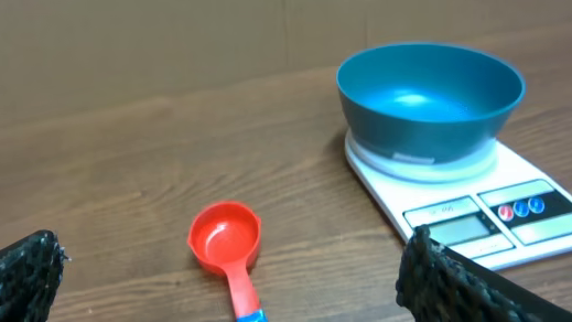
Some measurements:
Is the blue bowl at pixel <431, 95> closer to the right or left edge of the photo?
Right
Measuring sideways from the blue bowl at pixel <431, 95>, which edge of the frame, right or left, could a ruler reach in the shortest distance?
Right
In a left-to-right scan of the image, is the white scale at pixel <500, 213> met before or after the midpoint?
After
